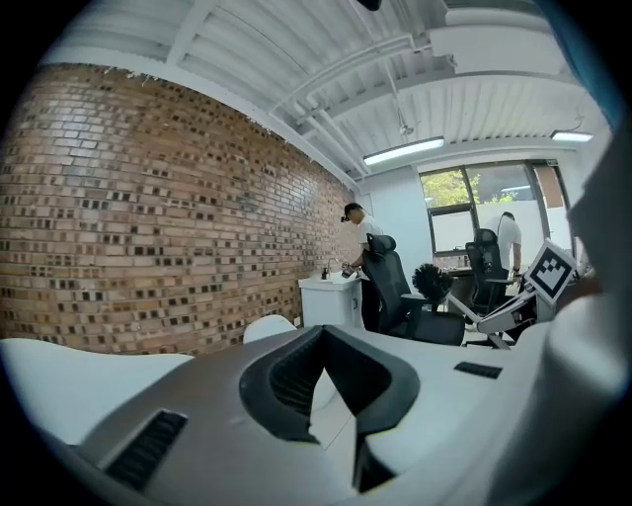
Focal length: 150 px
The spot at pixel column 236, row 206 or the spot at pixel column 327, row 201, which one's closer?
A. the spot at pixel column 327, row 201 B. the spot at pixel column 236, row 206
B
The spot at pixel column 315, row 246 or the spot at pixel column 244, row 304, which one's closer?
A. the spot at pixel column 244, row 304 B. the spot at pixel column 315, row 246
A
The spot at pixel column 372, row 190 or the spot at pixel column 342, row 295, which one's closer?
A. the spot at pixel column 372, row 190 B. the spot at pixel column 342, row 295
B
how far is it the spot at pixel column 236, row 206 to the spot at pixel column 372, row 190
A. 9.0 feet B. 15.3 feet C. 3.1 feet D. 5.3 feet
A
Camera distance of the spot at pixel column 230, row 203?
A. 3.4 feet B. 2.2 feet C. 5.4 feet D. 8.5 feet
A
how far between the spot at pixel column 230, row 203 and the spot at pixel column 315, row 246
A. 2.5 feet B. 1.7 feet C. 1.2 feet D. 3.6 feet
D
